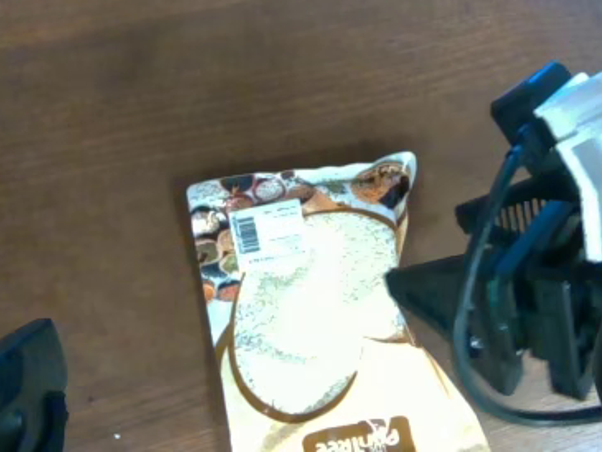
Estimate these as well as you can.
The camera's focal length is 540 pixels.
(1) Q: Based on the wrist camera image, which vertical direction must the end effector shift to point directly at the snack bag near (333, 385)?
Solution: The answer is down.
(2) Estimate the distance between the fingertips and the barcode label near (268, 226). No need to be exact.
Solution: About 27 cm straight-line.
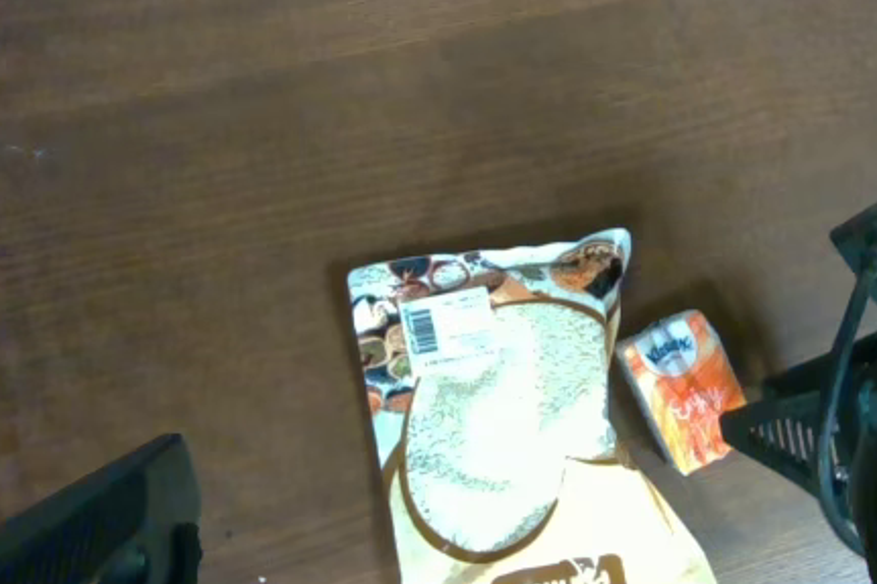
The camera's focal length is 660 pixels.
(3) Q: Based on the wrist camera image, which vertical direction must the end effector shift to point directly at the snack bag near (530, 517)?
Solution: The answer is down.
(4) Estimate the distance between the fingertips and the barcode label near (448, 320). No need to be exact.
Solution: About 27 cm straight-line.
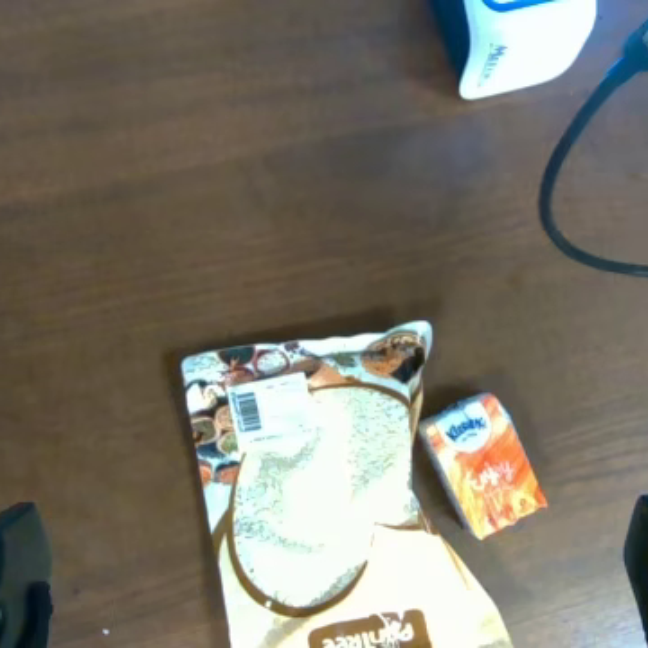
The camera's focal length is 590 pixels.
(5) Q: Based on the wrist camera image, which vertical direction must the end effector shift to point directly at the snack bag near (346, 576)?
Solution: The answer is down.
(6) Estimate the distance between the fingertips and the barcode label near (270, 402). No need to be exact.
Solution: About 27 cm straight-line.
